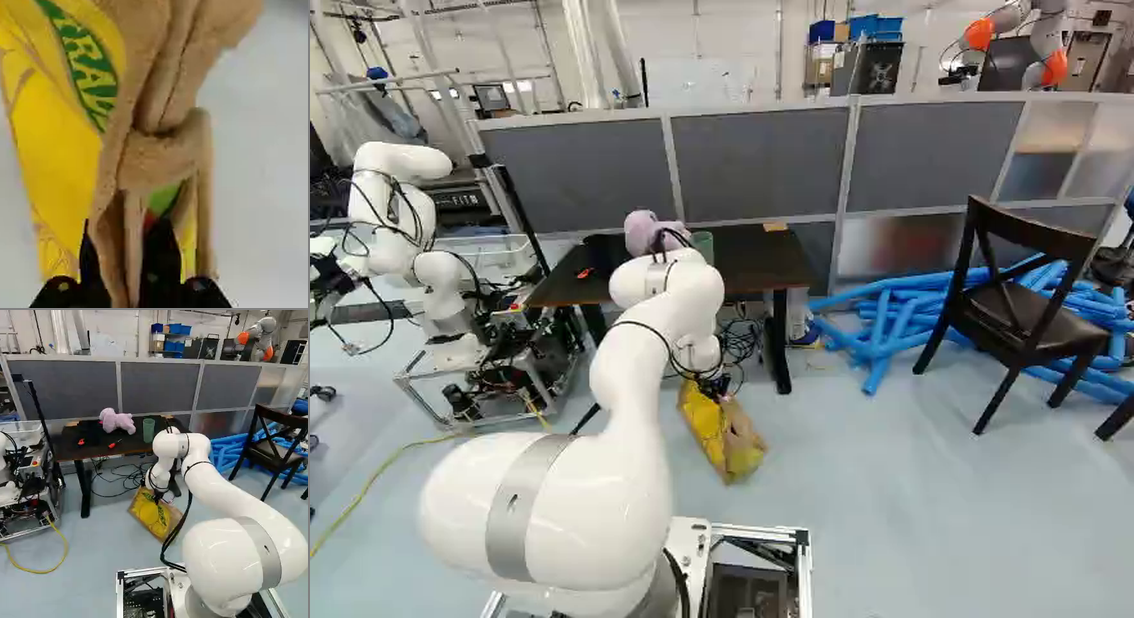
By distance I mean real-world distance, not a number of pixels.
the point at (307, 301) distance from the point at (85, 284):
47.7 centimetres.
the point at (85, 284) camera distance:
12.8 centimetres.
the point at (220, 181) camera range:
42.8 centimetres.
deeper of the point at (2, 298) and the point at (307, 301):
The point at (307, 301).
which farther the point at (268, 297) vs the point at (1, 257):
The point at (268, 297).
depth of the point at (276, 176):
44.1 centimetres.
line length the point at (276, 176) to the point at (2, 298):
41.8 centimetres.
